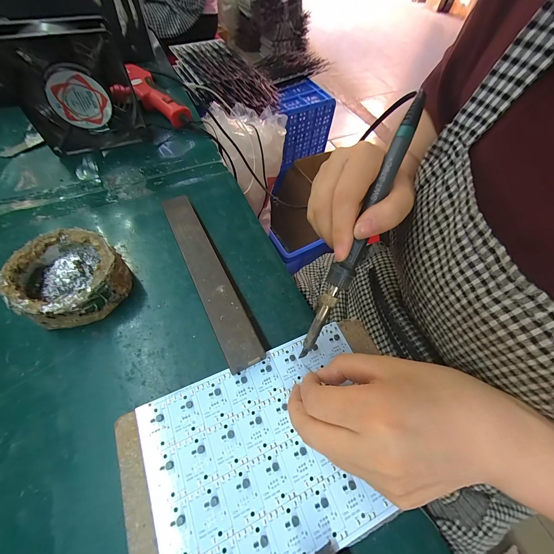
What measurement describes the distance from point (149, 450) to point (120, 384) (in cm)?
6.3

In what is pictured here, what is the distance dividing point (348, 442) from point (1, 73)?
44.9 cm

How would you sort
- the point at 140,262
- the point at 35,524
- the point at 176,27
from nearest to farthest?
the point at 35,524 → the point at 140,262 → the point at 176,27

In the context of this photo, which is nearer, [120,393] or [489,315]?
[489,315]

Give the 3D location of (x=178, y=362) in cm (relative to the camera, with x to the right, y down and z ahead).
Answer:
(-8.5, 7.4, 22.5)

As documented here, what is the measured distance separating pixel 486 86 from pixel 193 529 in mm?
324

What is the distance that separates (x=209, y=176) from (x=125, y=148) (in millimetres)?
130

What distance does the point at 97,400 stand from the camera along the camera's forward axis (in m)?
0.206

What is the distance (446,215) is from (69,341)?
0.315 m

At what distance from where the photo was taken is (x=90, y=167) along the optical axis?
351mm

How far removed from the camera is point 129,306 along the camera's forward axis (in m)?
0.247

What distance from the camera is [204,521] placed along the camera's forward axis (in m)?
0.160

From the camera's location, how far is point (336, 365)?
0.182m

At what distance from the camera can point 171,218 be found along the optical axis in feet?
0.913

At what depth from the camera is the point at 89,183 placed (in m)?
0.320

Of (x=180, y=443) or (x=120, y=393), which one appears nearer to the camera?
(x=180, y=443)

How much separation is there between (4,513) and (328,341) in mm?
248

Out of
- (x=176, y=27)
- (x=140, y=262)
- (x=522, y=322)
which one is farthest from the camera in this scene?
(x=176, y=27)

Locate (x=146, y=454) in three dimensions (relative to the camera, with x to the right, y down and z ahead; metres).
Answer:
(-0.088, 0.119, 0.175)

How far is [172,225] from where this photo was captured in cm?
27.2

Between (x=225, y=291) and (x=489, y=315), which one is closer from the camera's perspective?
(x=489, y=315)

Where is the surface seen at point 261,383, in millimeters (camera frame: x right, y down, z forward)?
(-12, 83, 203)

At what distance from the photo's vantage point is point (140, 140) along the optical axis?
0.361 meters
